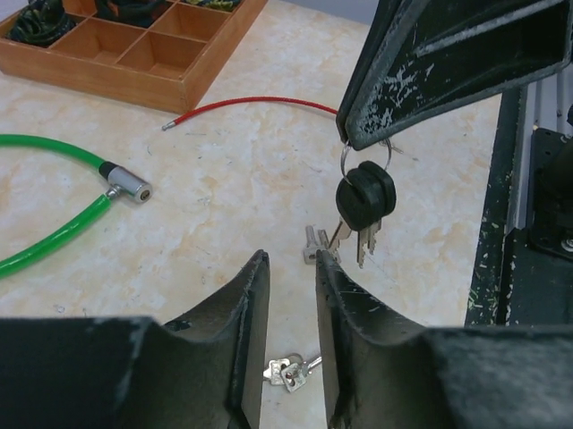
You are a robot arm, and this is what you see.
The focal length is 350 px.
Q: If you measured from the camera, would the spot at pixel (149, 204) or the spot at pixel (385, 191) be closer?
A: the spot at pixel (385, 191)
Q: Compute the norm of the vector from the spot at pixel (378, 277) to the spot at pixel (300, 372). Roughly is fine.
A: 11 centimeters
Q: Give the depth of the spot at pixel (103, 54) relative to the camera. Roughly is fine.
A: 48 centimeters
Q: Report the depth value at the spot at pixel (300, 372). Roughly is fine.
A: 26 centimeters
